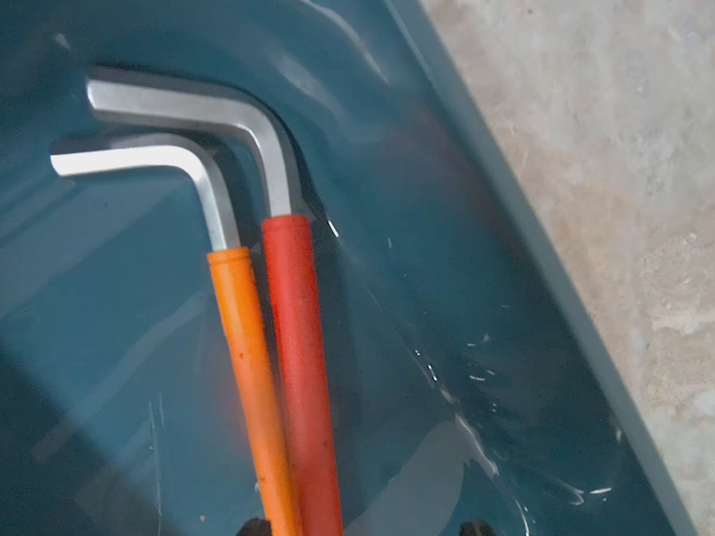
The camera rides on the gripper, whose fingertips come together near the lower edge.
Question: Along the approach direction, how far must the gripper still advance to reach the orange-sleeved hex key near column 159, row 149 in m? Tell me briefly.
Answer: About 0.043 meters, forward only.

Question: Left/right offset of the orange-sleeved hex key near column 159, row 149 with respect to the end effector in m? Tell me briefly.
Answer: 0.054 meters left.

